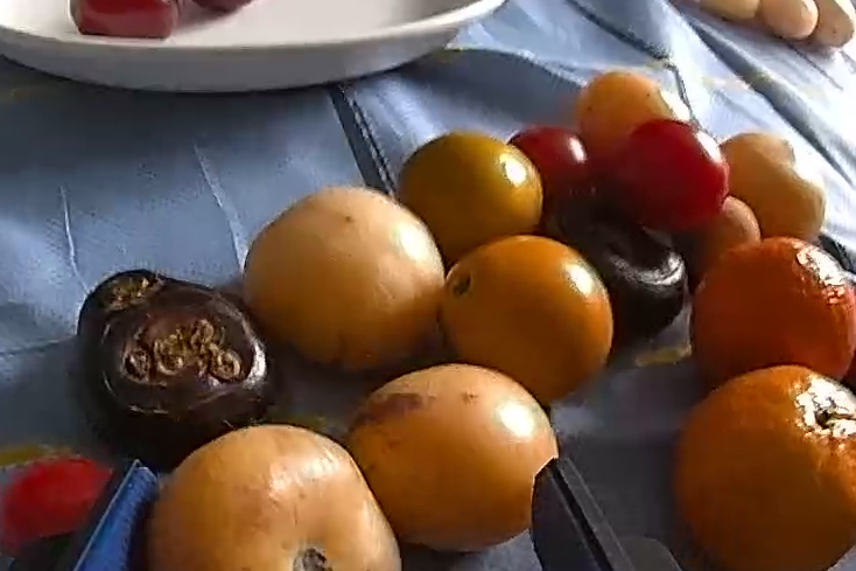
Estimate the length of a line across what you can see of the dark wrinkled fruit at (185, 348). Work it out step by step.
Physical span ≈ 3.9 cm
Edge pixels: (85, 400), (247, 316)
Span in pixels = sqrt((247 - 85)^2 + (400 - 316)^2) = 182 px
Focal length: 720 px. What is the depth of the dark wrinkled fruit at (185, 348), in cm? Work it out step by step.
Distance = focal length * physical span / span in pixels = 720 * 3.9 / 182 = 15.4 cm
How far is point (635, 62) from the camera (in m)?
0.304
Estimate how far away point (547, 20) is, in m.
0.329
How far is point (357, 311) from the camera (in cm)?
15.6
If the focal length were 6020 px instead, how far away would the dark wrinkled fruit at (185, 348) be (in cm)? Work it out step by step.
Distance = focal length * physical span / span in pixels = 6020 * 3.9 / 182 = 129.0 cm
